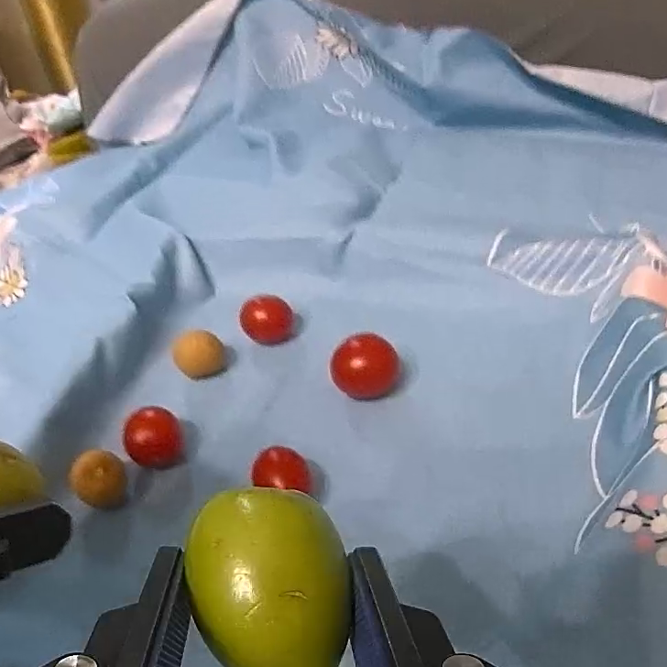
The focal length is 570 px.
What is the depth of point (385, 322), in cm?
29.7
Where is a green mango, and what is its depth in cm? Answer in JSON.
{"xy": [269, 603], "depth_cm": 9.9}
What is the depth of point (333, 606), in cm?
10.2
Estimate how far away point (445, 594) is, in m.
0.192
